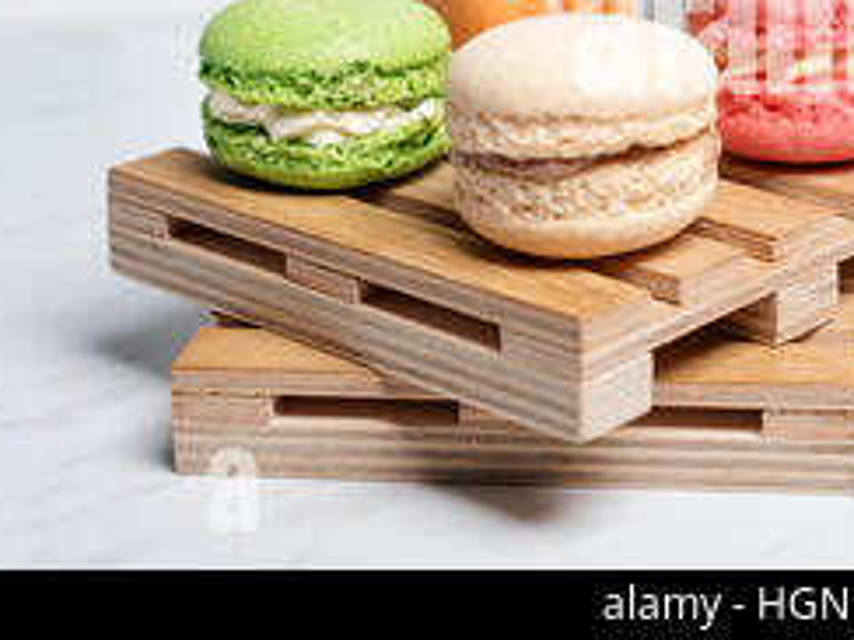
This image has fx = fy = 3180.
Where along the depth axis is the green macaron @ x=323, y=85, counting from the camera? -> about 20.5 inches
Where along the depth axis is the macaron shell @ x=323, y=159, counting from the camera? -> about 20.6 inches
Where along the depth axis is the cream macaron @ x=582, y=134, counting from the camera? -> about 19.3 inches
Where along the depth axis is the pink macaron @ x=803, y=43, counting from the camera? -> about 21.1 inches
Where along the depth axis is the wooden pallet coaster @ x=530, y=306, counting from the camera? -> about 19.0 inches
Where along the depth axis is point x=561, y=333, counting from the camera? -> about 18.8 inches
